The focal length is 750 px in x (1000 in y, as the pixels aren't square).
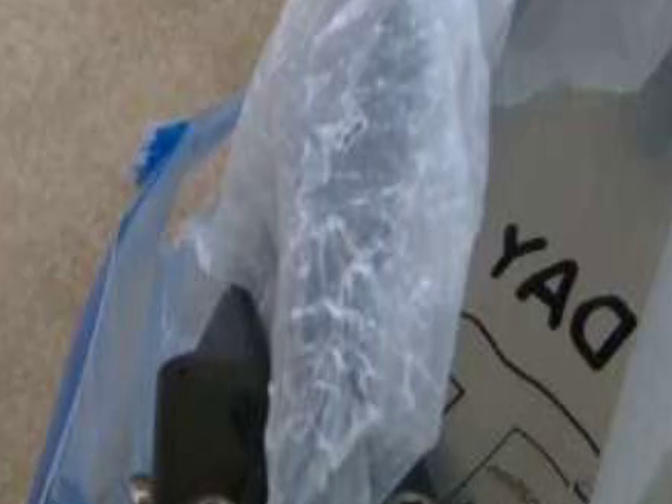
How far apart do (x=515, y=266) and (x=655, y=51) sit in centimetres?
6.7

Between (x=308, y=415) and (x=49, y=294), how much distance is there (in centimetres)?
34.8

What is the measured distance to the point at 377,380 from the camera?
103 mm

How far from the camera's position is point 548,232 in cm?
23.6

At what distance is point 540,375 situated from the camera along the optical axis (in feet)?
0.84

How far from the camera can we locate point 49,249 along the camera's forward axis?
425 mm

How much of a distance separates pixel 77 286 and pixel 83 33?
167 millimetres

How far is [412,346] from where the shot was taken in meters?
0.11

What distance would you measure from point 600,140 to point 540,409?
7.4 cm

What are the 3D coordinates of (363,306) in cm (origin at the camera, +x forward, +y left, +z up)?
(10.4, -0.3, -0.6)

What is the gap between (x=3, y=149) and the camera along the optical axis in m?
0.45

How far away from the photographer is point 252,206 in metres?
0.14

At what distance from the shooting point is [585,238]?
0.23 m

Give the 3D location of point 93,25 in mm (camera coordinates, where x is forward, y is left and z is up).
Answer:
(524, 172, 121)

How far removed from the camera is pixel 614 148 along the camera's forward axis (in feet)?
0.71

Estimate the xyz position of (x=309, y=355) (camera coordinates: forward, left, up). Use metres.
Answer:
(0.103, 0.004, -0.011)
